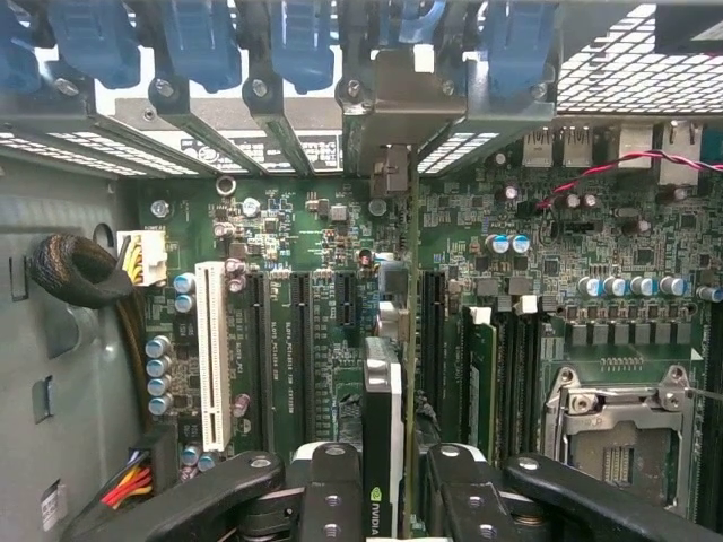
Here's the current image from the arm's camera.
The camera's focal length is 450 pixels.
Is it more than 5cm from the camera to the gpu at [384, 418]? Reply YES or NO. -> YES.
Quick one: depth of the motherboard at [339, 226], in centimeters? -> Depth: 20.8cm.
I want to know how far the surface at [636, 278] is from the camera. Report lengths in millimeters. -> The surface at [636, 278] sits about 212mm away.
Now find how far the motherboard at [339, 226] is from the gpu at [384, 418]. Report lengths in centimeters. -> Estimated: 10.0cm.
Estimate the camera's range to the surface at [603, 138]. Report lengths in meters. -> It's roughly 0.189m from the lens.
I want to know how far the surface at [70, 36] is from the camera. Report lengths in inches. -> It's about 3.2in away.
